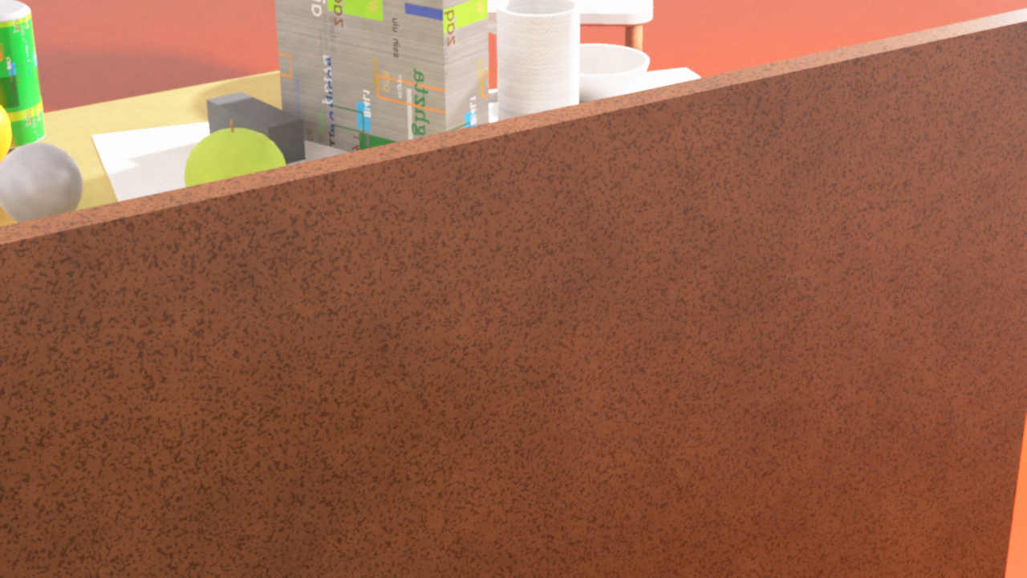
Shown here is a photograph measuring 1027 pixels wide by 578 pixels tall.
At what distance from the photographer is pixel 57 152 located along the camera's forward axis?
4.340 ft

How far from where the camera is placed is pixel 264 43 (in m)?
4.27

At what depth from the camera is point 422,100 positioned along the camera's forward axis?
1.43 m

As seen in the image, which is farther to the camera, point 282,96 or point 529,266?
point 282,96

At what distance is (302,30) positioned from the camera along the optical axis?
1485mm

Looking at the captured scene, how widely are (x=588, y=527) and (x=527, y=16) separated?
2.077ft

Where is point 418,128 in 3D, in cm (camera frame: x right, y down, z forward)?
(-8.0, -13.5, 144.1)

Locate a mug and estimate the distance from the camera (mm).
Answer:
[536, 55], 1498 mm

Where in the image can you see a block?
[259, 120]

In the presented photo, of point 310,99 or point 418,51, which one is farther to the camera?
point 310,99

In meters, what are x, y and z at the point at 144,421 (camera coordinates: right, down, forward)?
(-0.171, 0.061, 0.789)

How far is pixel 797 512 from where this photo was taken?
1073 mm

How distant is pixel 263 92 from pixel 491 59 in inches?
98.75

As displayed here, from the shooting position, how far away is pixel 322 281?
81.7cm

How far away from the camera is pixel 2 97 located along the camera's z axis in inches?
58.46

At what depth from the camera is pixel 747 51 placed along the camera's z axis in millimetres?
4178

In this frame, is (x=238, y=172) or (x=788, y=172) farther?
(x=238, y=172)

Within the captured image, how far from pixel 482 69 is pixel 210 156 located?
0.862ft

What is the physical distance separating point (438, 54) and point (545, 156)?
0.56 metres
